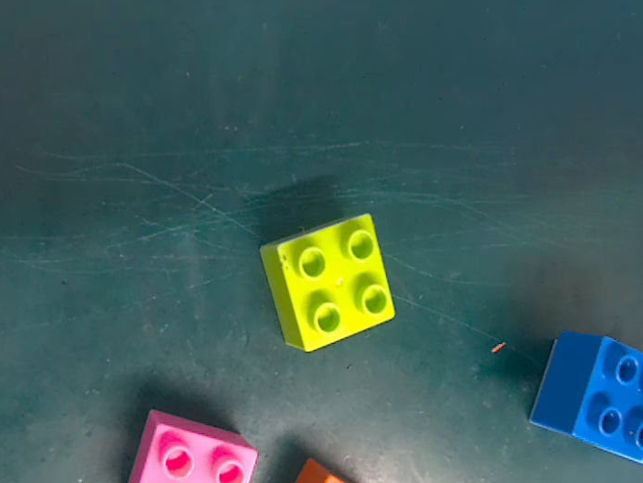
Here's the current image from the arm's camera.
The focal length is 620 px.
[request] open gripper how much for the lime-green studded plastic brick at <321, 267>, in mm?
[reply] approx. 34 mm
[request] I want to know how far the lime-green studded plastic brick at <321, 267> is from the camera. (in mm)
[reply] approx. 182 mm
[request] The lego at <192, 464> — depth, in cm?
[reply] approx. 17.8 cm
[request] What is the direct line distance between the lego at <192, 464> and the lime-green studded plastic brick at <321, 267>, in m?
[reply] approx. 0.065 m
